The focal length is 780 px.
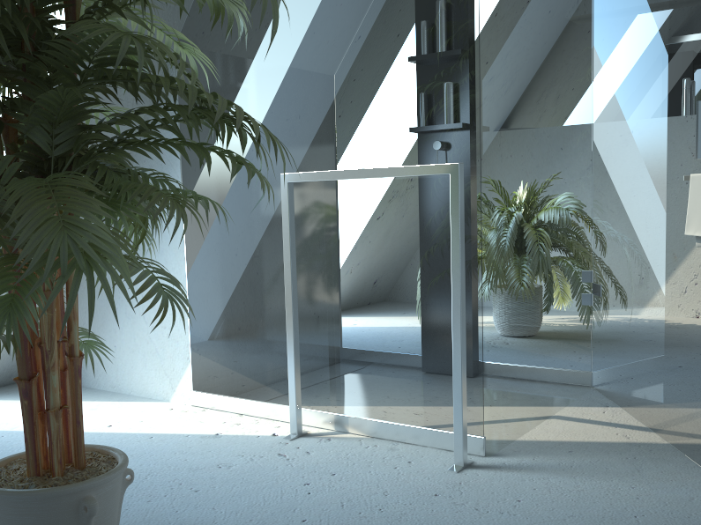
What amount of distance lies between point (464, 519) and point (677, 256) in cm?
103

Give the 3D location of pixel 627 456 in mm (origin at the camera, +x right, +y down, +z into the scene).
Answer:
(808, 568, 2275)

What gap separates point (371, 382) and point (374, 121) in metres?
0.83

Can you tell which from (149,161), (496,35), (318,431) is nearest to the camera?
(318,431)

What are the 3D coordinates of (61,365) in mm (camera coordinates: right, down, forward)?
(-581, 206, 1559)

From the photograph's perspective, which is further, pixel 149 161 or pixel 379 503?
pixel 149 161

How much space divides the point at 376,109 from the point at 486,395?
1252 millimetres

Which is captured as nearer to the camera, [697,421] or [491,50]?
[697,421]

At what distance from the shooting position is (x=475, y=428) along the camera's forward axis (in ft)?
7.60

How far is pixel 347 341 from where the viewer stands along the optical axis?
2557 mm

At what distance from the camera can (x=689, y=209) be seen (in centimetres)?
221

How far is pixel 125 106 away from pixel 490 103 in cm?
147

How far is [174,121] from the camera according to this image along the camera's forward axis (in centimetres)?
138

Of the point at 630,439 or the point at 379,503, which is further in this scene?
the point at 630,439

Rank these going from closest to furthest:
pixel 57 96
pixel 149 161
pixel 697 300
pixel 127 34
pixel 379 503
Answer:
pixel 127 34, pixel 57 96, pixel 379 503, pixel 697 300, pixel 149 161

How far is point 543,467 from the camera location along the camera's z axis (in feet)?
7.23

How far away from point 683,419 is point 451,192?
3.15 feet

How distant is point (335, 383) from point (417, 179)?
74 cm

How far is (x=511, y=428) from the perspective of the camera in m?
2.59

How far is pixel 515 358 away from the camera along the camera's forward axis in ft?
10.9

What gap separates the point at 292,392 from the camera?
2.54 metres

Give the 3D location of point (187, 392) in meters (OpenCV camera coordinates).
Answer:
(-0.63, 0.50, 3.01)

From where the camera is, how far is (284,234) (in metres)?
2.51
